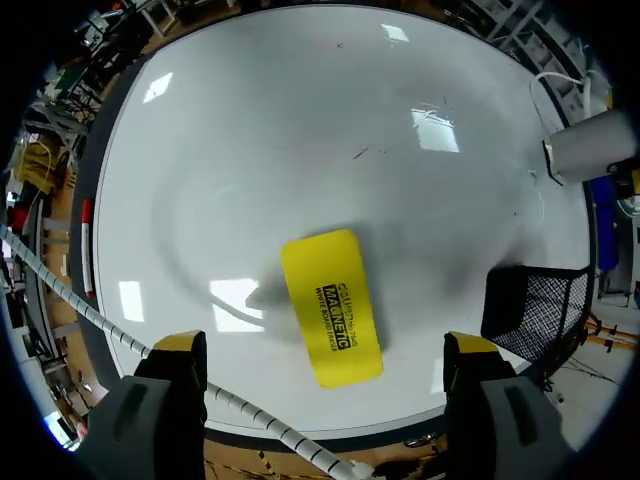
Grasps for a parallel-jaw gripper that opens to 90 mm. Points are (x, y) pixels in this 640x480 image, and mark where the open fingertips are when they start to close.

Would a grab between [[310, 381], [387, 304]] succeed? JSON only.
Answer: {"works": true}

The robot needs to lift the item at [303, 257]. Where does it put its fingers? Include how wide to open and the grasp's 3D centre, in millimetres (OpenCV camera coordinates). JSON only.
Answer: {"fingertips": [[287, 321], [380, 298]], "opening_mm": 71, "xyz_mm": [7, 48, 149]}

